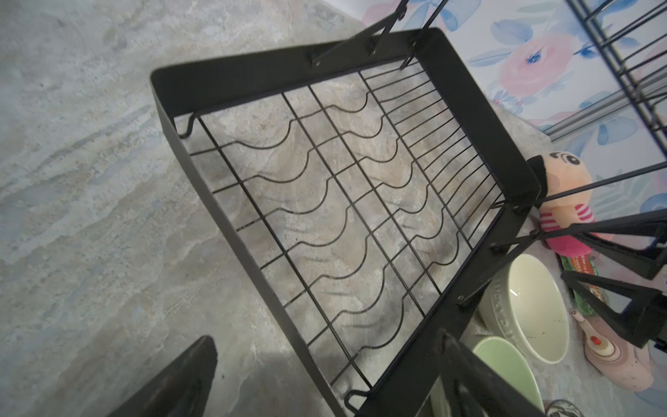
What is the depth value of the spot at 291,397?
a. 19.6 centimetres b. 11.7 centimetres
a.
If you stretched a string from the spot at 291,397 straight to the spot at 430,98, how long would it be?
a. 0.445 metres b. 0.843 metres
a.
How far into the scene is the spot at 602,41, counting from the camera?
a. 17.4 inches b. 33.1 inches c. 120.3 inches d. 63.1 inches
a.
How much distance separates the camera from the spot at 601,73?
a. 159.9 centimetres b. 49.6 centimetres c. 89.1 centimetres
b.
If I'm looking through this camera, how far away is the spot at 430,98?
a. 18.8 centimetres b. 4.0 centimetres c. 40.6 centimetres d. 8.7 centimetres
c.
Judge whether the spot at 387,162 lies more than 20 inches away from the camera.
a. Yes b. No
b.
